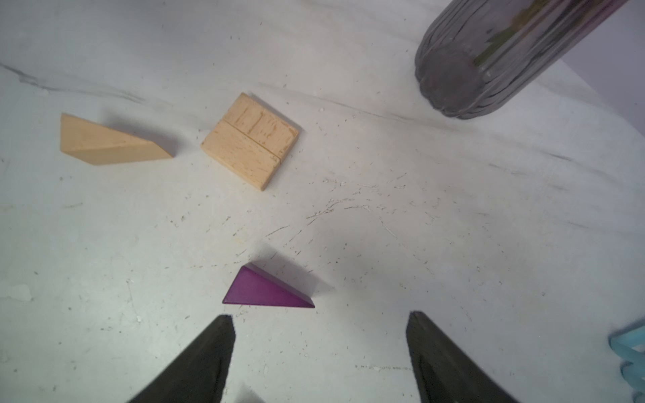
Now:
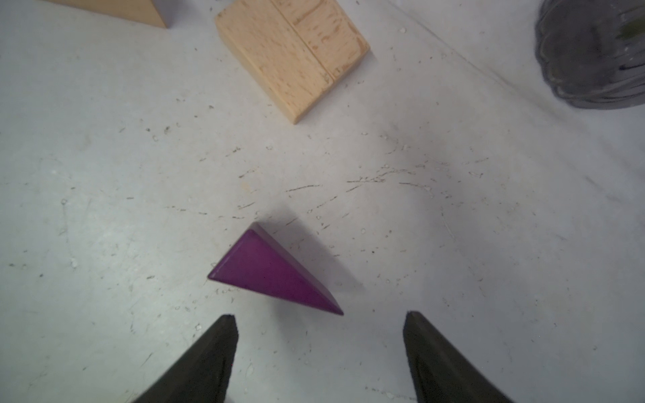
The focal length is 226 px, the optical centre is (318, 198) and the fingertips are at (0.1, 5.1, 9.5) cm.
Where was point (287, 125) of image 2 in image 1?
[257, 193]
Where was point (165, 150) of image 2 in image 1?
[184, 231]
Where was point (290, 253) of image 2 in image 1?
[277, 277]
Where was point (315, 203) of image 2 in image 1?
[287, 238]
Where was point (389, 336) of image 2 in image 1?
[365, 321]
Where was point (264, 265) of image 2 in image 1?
[257, 286]
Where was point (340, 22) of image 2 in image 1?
[276, 123]
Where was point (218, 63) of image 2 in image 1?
[207, 168]
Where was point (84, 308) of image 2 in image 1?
[149, 348]
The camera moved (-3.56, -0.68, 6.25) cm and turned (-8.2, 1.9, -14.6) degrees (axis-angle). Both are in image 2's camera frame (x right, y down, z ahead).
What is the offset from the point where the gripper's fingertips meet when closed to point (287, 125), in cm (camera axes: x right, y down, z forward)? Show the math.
Match in image 1: (257, 193)
Lens distortion: small
With the camera's turn undone = (257, 193) rotated by (8.2, -1.9, 14.6) degrees = (255, 144)
Shift in x = 255 - 287 = -32 px
Pixels from centre = 255 - 318 = -63 px
Depth = (focal length × move right - pixels from centre × move ahead) / shift = (226 × (-3.56) - (-63) × 6.25) / (-32) = (-804.56 - (-393.75)) / (-32) = -410.81 / (-32) = 12.8 cm
Right of the camera ≈ -1.8 cm
Down from the camera ≈ -3.8 cm
From the fingertips = (right, down, depth) - fingertips = (-1.8, -3.8, 12.8) - (0.1, 5.1, 9.5) = (-1.9, -8.9, 3.3) cm
Between the fingers? no
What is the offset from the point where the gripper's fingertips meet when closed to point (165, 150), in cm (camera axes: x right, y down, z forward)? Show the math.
Match in image 1: (184, 231)
Lens distortion: small, but non-square pixels can throw off triangulation
Depth ≈ 11.9 cm
Right of the camera ≈ -8.1 cm
Down from the camera ≈ -2.3 cm
From the fingertips = (right, down, depth) - fingertips = (-8.1, -2.3, 11.9) - (0.1, 5.1, 9.5) = (-8.2, -7.4, 2.4) cm
Between the fingers? no
